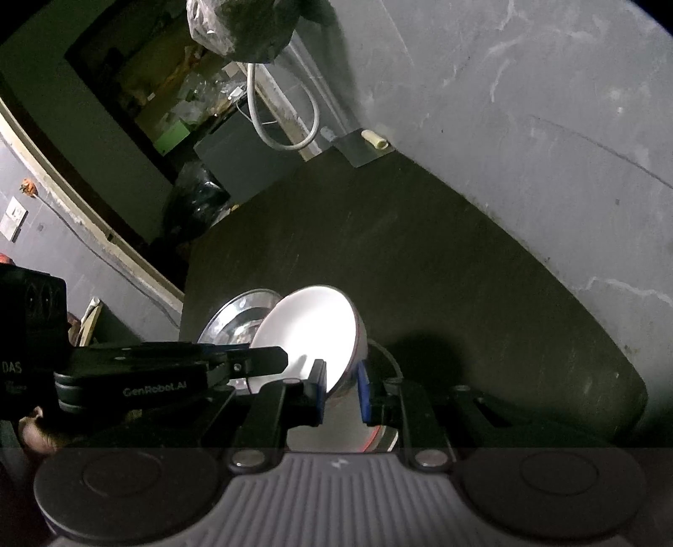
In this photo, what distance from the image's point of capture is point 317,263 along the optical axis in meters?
0.40

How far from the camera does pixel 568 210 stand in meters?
0.17

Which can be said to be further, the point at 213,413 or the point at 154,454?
the point at 213,413

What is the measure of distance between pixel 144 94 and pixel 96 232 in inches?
49.74

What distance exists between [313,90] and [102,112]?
164.5cm

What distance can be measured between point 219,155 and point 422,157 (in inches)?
38.94

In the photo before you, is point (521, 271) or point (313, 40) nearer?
point (521, 271)

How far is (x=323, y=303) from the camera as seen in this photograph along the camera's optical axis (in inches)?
7.00

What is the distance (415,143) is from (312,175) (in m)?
0.24

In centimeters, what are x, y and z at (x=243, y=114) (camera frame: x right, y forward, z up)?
(-38.1, 102.8, 67.2)

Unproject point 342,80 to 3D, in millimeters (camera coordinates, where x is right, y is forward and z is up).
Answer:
(0, 495, 392)

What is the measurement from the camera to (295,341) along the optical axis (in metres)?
0.18

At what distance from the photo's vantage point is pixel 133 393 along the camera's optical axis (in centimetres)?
11.9

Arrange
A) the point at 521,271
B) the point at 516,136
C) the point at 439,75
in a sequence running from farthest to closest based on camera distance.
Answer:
the point at 521,271
the point at 439,75
the point at 516,136

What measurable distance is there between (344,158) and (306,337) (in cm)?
46.2

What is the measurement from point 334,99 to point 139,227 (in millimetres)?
1358

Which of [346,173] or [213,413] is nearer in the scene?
[213,413]

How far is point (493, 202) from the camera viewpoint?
28.1 centimetres

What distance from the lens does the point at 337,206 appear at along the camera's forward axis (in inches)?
18.10

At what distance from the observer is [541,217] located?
208 mm

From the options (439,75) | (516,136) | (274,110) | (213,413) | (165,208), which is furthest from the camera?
(165,208)

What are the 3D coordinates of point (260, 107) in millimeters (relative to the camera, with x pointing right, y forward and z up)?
(-315, 1034, 700)

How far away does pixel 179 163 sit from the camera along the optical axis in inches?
67.96
